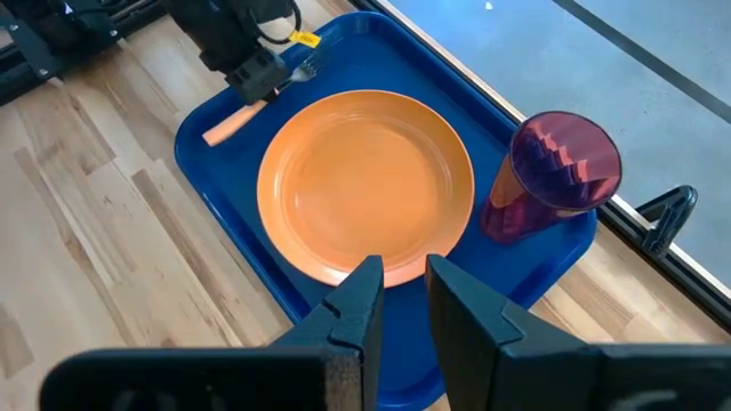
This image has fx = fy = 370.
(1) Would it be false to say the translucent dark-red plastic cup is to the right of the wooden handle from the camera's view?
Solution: no
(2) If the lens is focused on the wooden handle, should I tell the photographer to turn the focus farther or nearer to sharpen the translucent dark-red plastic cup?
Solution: nearer
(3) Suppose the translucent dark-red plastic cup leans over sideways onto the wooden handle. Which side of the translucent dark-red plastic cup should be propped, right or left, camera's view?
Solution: left
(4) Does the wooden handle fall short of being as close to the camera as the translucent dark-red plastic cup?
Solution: yes
